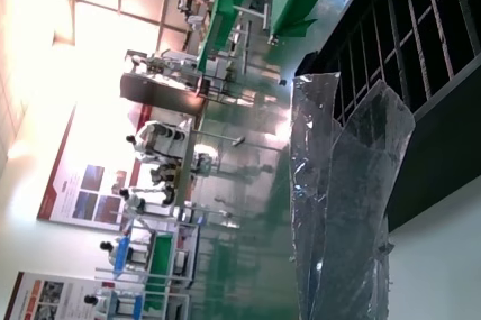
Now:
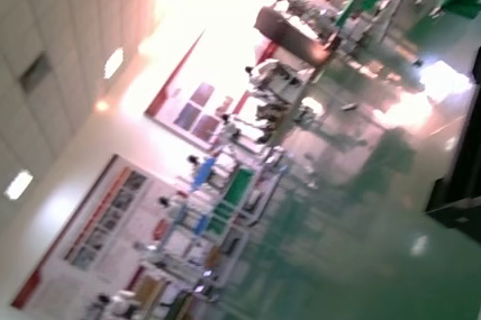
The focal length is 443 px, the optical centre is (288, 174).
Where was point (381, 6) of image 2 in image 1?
[234, 40]
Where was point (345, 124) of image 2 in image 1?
[242, 156]
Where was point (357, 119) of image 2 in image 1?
[251, 148]
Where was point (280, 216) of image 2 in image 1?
[213, 266]
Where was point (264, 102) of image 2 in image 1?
[156, 165]
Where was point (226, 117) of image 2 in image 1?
[125, 192]
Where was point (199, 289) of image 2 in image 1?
out of view
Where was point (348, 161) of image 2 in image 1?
[258, 189]
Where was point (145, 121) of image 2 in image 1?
[41, 226]
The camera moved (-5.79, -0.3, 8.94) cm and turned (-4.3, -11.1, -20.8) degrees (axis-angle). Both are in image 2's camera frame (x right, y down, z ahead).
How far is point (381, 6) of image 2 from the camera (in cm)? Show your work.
Same point in image 1: (234, 40)
Lens distortion: small
With the camera's turn undone = (234, 40) rotated by (4.3, 11.1, 20.8) degrees = (377, 7)
Shift in x = 377 - 381 = -4 px, too small to triangulate
Depth by eye ≈ 622.0 cm
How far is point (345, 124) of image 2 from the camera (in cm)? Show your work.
Same point in image 1: (242, 156)
Lens distortion: small
With the camera's turn undone = (242, 156) rotated by (4.3, 11.1, 20.8) degrees = (342, 123)
Shift in x = 342 - 345 = -3 px, too small to triangulate
Depth by eye ≈ 542.9 cm
